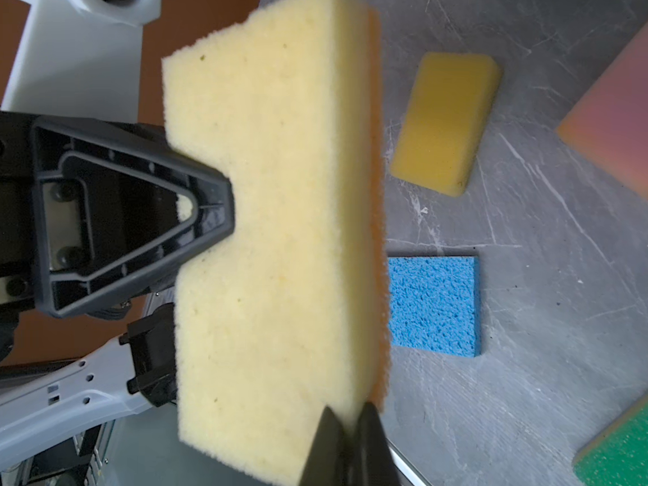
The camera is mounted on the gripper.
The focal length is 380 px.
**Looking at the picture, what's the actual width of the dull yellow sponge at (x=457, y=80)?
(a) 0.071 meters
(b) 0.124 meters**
(a) 0.071 meters

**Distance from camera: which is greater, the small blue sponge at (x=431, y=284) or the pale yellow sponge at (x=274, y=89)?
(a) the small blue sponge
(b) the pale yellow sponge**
(a) the small blue sponge

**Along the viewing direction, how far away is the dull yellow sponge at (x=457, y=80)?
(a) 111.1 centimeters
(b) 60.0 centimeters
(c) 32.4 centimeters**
(c) 32.4 centimeters

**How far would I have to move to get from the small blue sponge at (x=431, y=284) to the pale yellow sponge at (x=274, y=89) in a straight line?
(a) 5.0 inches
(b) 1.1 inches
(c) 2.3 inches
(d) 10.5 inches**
(d) 10.5 inches

